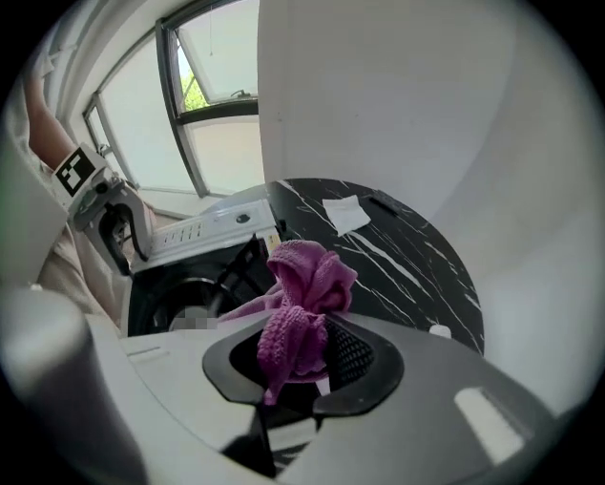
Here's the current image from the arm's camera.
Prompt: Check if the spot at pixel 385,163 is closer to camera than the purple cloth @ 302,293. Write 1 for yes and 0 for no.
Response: 0

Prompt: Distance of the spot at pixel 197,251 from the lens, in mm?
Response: Roughly 177 millimetres.

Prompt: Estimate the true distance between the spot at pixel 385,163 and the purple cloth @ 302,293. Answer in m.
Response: Looks like 0.737 metres.

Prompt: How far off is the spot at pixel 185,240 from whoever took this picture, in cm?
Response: It's 18.5 centimetres away.

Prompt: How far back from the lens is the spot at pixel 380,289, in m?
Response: Estimated at 0.245 metres.

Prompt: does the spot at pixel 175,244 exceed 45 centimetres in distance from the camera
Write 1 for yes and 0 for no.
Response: 0

